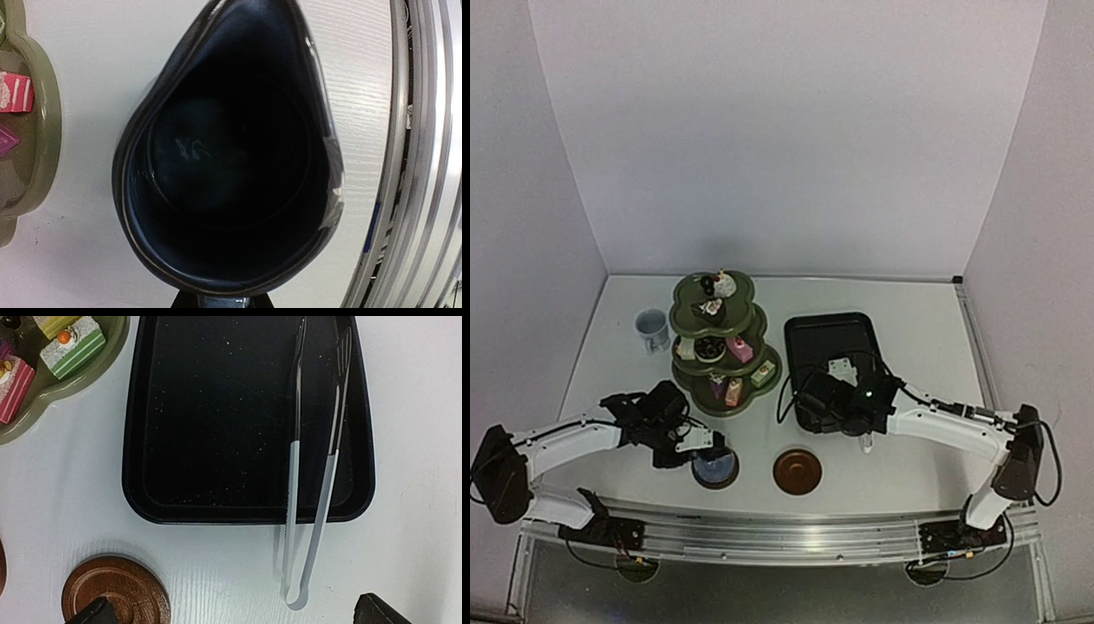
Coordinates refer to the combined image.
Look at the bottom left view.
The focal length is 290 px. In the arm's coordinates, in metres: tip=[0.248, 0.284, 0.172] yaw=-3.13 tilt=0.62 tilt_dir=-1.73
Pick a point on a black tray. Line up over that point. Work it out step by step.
Black tray: pixel (226, 493)
Going straight down, the gripper lands at: (213, 552)
Offset right in the image ≈ 0.013 m
Offset up in the image ≈ 0.056 m
Image right, in the arm's axes = (cos(yaw), sin(yaw)) = (cos(-3.13), sin(-3.13)) = (-1.000, -0.012)
Image up, in the arm's axes = (-sin(yaw), cos(yaw)) = (0.012, -1.000)
Move = offset right · image right + offset up · image up = 0.013 · (-1.000, -0.012) + 0.056 · (0.012, -1.000) = (-0.012, -0.056) m
New position = tip + move = (0.248, 0.284) + (-0.012, -0.056) = (0.236, 0.228) m
Length of the move = √((-0.012)² + (-0.056)²) = 0.057 m
Lined up already (within 0.02 m)? 0.057 ≥ 0.02, so no
